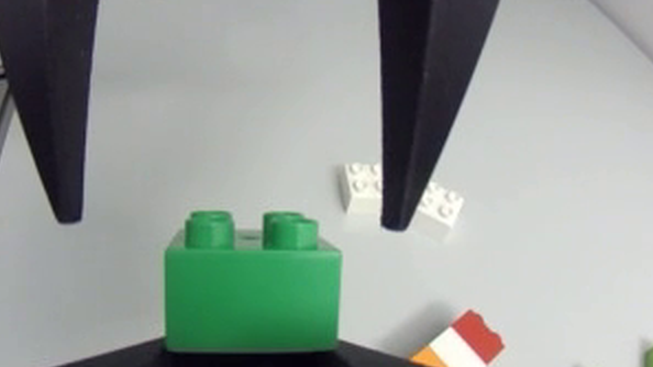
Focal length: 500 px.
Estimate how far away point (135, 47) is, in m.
0.469
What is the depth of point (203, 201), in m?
0.348
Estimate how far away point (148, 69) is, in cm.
44.5
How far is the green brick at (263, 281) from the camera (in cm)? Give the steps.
True span ~ 3.2 cm
Edges: (165, 281), (339, 281)
Span in the image = 339 - 165 = 174 px
Distance = focal length * true span / span in the image = 500 * 3.2 / 174 = 9.2 cm
